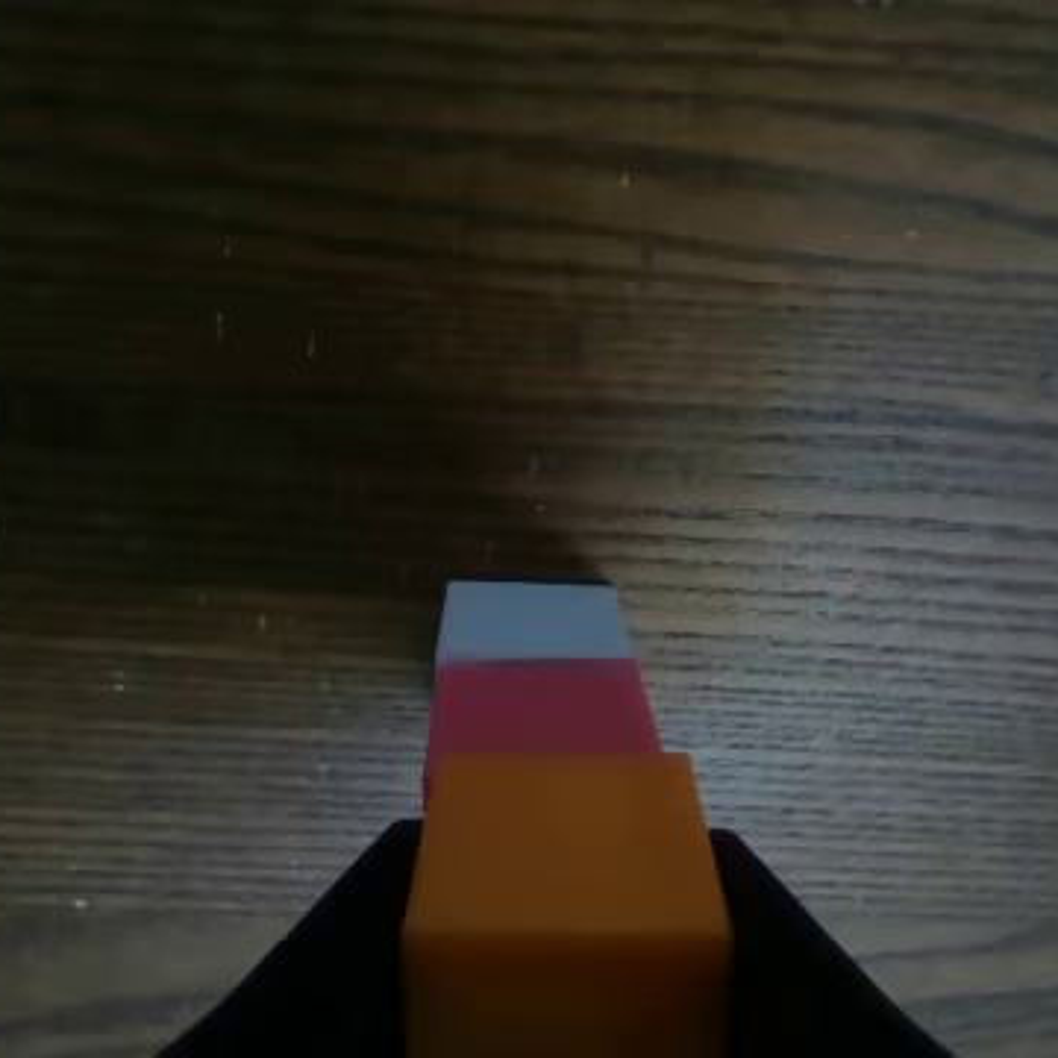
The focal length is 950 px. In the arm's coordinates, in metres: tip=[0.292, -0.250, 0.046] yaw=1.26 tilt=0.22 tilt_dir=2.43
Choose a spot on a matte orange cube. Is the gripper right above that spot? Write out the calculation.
Matte orange cube: pixel (565, 938)
Going straight down, the gripper lands at: (554, 882)
Gap right in the image ≈ -0.001 m
Gap up in the image ≈ 0.010 m (measured in the arm's xy plane; from this camera angle, the point appears below the landing spot)
Image right, in the arm's axes = (cos(yaw), sin(yaw)) = (cos(1.26), sin(1.26)) = (0.306, 0.952)
Image up, in the arm's axes = (-sin(yaw), cos(yaw)) = (-0.952, 0.306)
Move = gap right × image right + gap up × image up = -0.001 × (0.306, 0.952) + 0.010 × (-0.952, 0.306) = (-0.010, 0.002) m
Goal = tip + move = (0.292, -0.250) + (-0.010, 0.002) = (0.282, -0.248) m
Length of the move = √((-0.010)² + 0.002²) = 0.010 m
Lined up (within 0.02 m)? 0.010 < 0.02, so yes
